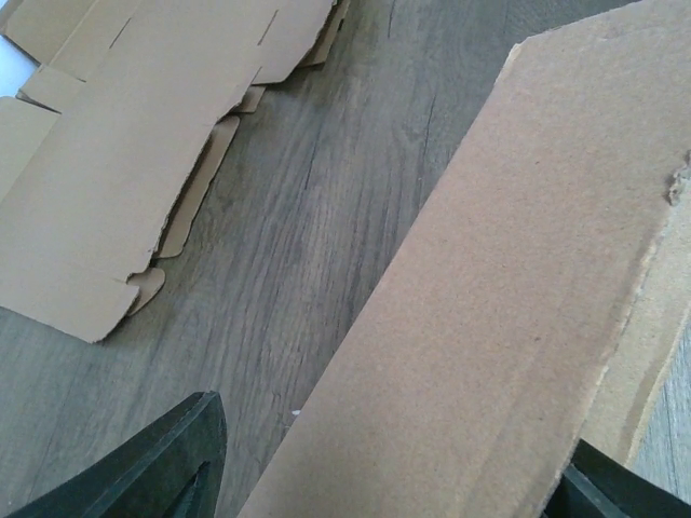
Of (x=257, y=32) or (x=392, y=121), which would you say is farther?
(x=257, y=32)

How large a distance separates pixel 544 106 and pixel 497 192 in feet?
0.089

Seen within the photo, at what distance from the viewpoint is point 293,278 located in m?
0.342

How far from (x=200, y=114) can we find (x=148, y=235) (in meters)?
0.150

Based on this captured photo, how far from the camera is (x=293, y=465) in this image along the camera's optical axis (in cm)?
9.7

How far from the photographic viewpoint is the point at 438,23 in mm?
419

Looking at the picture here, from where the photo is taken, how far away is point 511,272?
9.0 centimetres

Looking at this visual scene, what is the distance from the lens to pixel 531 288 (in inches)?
3.36

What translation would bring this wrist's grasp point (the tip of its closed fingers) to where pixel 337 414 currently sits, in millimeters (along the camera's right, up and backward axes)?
(-3, 0, -2)

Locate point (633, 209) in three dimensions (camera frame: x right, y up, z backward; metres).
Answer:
(0.053, 0.010, -0.079)

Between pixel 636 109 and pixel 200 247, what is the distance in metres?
0.356

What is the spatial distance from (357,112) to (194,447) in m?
0.367

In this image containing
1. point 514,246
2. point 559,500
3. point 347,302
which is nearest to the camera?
point 559,500

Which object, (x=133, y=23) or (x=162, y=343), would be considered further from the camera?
(x=133, y=23)

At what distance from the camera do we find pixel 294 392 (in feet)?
0.990

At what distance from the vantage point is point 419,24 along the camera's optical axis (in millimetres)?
426

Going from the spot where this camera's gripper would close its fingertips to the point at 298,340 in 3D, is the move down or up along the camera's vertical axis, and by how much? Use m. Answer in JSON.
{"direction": "down", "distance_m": 0.024}

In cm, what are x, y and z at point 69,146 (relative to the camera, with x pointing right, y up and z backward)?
(-34.0, 14.1, -50.8)

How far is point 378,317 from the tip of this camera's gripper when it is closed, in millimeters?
24

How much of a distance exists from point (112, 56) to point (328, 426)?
65.3 centimetres

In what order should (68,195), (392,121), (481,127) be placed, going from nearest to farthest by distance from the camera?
(481,127) < (392,121) < (68,195)

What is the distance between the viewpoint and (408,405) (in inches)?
3.44

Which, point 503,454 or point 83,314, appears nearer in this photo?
point 503,454

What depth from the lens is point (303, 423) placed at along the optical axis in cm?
10.1

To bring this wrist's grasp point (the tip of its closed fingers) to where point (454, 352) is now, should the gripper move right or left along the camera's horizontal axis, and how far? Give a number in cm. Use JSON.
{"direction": "right", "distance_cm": 2.1}

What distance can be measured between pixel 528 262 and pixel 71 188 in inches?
20.69

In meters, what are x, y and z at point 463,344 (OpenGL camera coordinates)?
(0.024, -0.017, -0.088)
